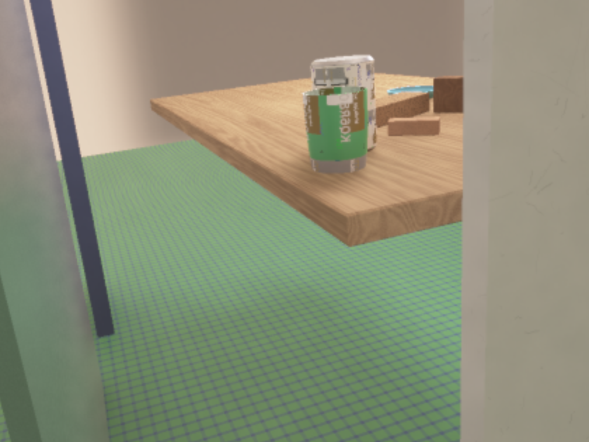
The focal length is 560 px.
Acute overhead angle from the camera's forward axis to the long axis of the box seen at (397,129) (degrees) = 71
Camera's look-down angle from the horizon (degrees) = 20
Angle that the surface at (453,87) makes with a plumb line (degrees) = 0
